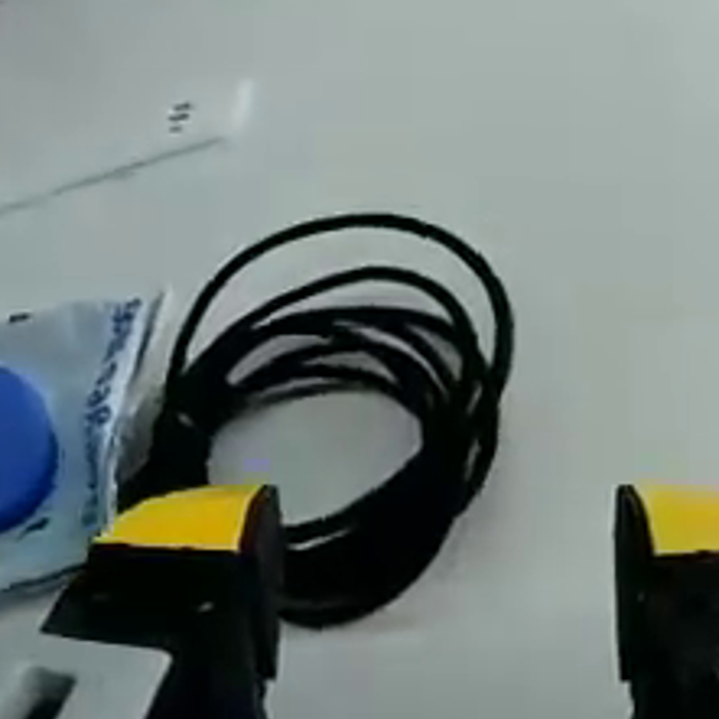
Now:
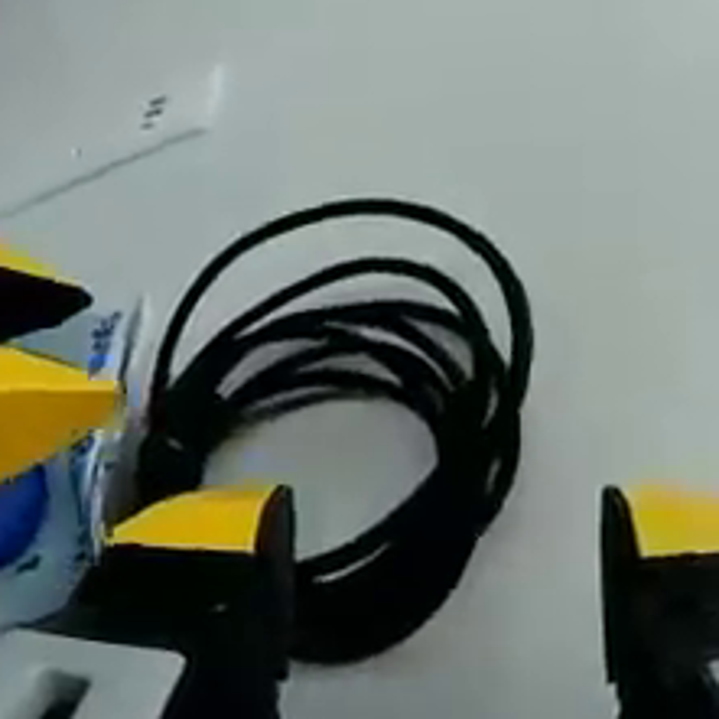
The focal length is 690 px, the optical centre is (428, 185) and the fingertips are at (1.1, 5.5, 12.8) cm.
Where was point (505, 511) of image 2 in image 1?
[486, 493]
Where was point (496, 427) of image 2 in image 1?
[476, 417]
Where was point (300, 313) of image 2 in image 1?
[308, 312]
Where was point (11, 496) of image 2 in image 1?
[23, 458]
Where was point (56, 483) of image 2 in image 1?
[70, 450]
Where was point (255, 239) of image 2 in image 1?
[271, 242]
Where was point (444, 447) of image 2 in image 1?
[427, 433]
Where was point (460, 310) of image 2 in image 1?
[452, 318]
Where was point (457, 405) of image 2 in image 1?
[445, 401]
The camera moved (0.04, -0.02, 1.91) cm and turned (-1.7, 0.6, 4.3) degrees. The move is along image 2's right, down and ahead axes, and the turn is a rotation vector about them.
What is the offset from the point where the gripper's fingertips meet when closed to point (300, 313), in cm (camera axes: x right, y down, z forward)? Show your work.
Same point in image 1: (308, 312)
Lens distortion: too large to triangulate
Estimated depth: about 21.0 cm
Right of the camera = (x - centre x) * depth / focal length = (300 - 428) * 21.0 / 690 = -3.9 cm
Down from the camera = (y - centre y) * depth / focal length = (313 - 185) * 21.0 / 690 = 3.9 cm
Offset = (right, down, depth) - fingertips = (-3.9, 3.9, 21.0) - (1.1, 5.5, 12.8) = (-5.0, -1.6, 8.2) cm
Would closing now pinch that exact spot? no
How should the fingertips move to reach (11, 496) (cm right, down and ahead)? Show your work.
Same point in image 1: (23, 458)
Lens distortion: too large to triangulate
Estimated depth: about 19.0 cm
Right of the camera: about -14.6 cm
Down from the camera: about 10.8 cm
Offset = (right, down, depth) - fingertips = (-14.6, 10.8, 19.0) - (1.1, 5.5, 12.8) = (-15.7, 5.3, 6.2) cm
Would closing now pinch that exact spot? no
